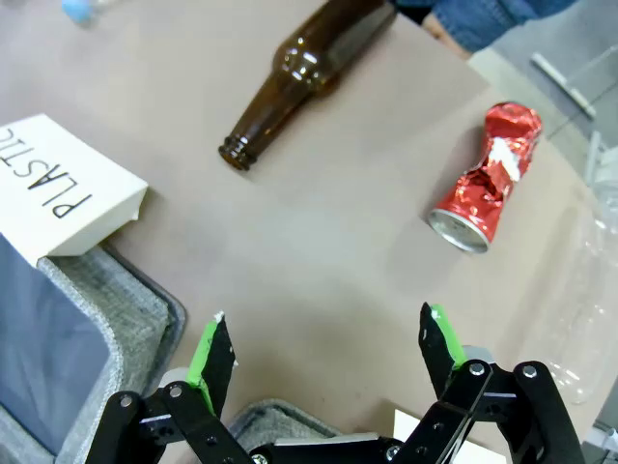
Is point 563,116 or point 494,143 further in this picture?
point 563,116

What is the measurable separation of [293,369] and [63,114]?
0.286m

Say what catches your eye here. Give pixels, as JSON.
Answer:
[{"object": "brown glass bottle", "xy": [304, 72]}]

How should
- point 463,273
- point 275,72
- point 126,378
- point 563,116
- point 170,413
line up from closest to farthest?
point 170,413 → point 126,378 → point 275,72 → point 463,273 → point 563,116

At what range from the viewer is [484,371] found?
0.305ft

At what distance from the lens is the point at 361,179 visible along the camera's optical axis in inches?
10.40

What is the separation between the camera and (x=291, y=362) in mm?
245

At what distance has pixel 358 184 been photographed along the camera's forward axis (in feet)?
0.864

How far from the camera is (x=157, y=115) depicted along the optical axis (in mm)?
250

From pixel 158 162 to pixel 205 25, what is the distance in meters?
0.133

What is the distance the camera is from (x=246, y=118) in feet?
0.730

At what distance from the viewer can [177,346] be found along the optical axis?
23.5 cm

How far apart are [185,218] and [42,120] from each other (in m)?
0.142

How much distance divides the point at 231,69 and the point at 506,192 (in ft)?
0.775

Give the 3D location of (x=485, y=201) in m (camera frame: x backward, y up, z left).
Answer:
(-0.227, 0.027, -0.124)

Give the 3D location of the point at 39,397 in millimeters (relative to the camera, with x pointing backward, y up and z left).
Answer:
(-212, -132, 227)

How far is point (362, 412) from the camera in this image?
24.7cm
